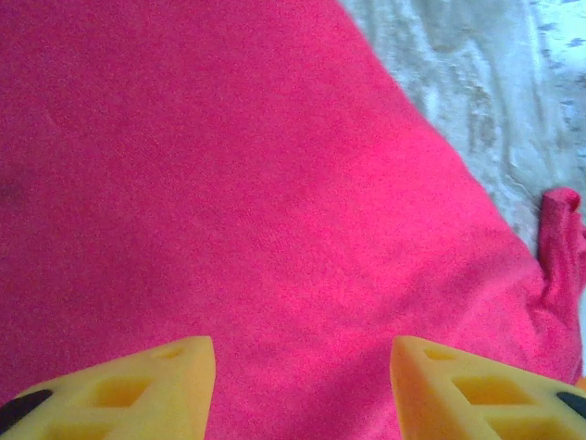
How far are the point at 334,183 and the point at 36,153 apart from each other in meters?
0.105

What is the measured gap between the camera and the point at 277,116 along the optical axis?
13.1 cm

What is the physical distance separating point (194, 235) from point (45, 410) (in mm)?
61

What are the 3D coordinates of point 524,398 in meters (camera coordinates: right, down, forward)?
(0.040, 0.031, 0.062)

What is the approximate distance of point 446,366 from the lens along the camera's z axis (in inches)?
2.85

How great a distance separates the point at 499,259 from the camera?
266mm

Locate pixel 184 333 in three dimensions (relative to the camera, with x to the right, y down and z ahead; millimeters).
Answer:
(-34, 36, 114)

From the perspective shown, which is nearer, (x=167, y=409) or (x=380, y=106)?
(x=167, y=409)

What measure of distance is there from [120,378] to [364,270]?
12.2 centimetres

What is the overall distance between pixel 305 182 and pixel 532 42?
0.966ft

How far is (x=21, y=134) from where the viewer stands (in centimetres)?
8.3

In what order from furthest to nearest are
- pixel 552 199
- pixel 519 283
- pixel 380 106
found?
pixel 552 199 > pixel 519 283 > pixel 380 106

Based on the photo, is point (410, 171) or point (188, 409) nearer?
point (188, 409)

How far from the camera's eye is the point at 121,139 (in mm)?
97

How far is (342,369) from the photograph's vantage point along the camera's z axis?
6.48 inches

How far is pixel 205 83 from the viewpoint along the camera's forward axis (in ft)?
0.367

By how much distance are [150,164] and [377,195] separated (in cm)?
10.9

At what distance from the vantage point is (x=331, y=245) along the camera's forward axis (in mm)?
156

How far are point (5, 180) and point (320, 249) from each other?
106mm

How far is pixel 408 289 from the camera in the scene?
0.654 feet

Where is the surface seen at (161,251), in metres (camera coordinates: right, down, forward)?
(-0.038, 0.009, 0.106)

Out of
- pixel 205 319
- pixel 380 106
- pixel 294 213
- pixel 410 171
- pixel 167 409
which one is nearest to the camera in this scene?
pixel 167 409

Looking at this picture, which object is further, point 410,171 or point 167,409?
point 410,171
